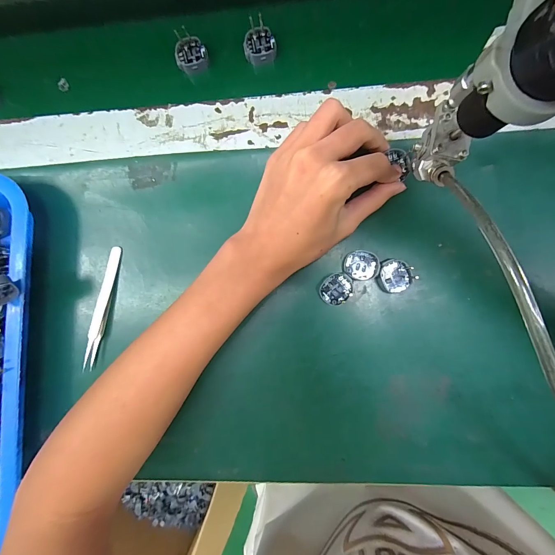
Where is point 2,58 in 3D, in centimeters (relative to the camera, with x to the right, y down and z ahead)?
(-27.1, -21.5, 28.5)

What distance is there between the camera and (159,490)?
2.746ft

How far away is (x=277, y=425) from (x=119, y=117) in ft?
1.04

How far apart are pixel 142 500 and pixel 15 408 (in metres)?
0.83

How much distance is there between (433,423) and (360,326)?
10.2 cm

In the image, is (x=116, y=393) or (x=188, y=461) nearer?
(x=116, y=393)

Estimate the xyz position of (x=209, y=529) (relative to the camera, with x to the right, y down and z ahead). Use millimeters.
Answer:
(-143, 527, 606)

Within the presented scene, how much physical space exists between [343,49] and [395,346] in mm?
282

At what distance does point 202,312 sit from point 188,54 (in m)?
0.24

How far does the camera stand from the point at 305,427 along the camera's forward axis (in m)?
0.25

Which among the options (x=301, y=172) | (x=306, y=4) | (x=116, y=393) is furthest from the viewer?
(x=306, y=4)

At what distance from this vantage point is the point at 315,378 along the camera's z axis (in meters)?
0.26

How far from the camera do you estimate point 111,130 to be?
0.27 meters

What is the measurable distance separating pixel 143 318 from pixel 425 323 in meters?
0.25

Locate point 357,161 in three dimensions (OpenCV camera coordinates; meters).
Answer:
(0.051, -0.074, 0.186)

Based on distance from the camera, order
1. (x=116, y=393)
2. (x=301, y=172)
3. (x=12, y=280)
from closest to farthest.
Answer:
(x=301, y=172), (x=116, y=393), (x=12, y=280)

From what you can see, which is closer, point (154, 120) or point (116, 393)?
point (116, 393)

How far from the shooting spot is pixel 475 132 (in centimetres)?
14.2

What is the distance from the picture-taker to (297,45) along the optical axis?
0.28 meters

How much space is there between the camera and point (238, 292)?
216mm

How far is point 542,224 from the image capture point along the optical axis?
238 mm

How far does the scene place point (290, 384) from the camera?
25.6cm

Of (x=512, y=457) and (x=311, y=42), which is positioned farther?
(x=311, y=42)
